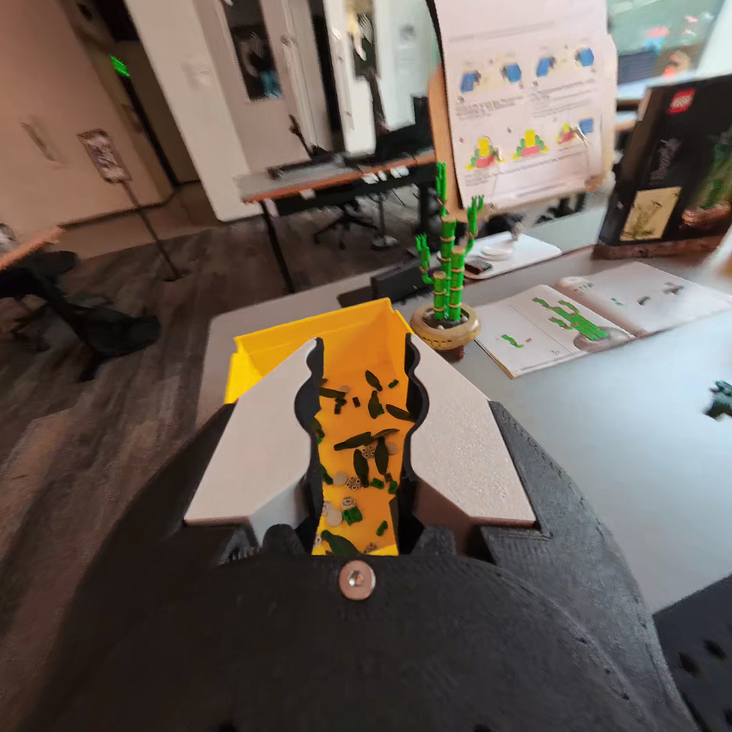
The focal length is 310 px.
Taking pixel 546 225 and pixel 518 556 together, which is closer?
pixel 518 556

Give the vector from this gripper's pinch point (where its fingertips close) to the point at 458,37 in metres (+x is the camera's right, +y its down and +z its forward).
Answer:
(0.138, -0.474, 0.303)

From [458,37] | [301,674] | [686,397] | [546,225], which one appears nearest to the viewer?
[301,674]

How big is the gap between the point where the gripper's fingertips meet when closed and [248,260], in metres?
3.21

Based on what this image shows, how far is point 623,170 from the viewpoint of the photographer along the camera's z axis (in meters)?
0.55

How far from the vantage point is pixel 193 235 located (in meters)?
3.95

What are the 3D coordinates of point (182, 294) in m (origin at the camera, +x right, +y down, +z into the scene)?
(-1.544, -0.603, 2.589)

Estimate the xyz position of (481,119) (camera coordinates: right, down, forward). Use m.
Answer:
(0.187, -0.398, 0.497)

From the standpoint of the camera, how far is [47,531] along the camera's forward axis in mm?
1122

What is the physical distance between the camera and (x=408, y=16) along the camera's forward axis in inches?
135.98

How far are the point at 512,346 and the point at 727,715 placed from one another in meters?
0.36

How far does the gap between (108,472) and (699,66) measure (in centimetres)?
750.1

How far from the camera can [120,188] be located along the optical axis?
16.143 ft

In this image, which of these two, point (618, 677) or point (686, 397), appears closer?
point (618, 677)

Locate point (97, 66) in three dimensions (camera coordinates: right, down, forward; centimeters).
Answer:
(-384.9, -428.6, 440.1)

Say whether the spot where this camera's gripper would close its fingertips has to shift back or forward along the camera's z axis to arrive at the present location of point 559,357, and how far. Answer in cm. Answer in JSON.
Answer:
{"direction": "forward", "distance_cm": 27.6}

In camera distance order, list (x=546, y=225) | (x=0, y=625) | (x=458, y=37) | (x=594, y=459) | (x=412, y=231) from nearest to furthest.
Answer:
(x=594, y=459), (x=458, y=37), (x=546, y=225), (x=0, y=625), (x=412, y=231)

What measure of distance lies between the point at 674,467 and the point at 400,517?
271mm

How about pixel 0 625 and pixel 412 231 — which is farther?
pixel 412 231

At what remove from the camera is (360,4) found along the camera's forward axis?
3.25m

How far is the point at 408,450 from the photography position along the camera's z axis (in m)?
0.08

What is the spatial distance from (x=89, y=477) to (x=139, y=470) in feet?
0.72

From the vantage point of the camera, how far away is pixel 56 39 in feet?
13.45

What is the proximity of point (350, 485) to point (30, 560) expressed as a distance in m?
1.45

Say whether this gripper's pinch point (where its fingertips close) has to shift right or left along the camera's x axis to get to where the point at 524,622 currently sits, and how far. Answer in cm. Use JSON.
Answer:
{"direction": "right", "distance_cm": 2.4}

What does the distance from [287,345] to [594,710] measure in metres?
0.41

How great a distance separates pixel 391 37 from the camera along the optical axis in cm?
350.8
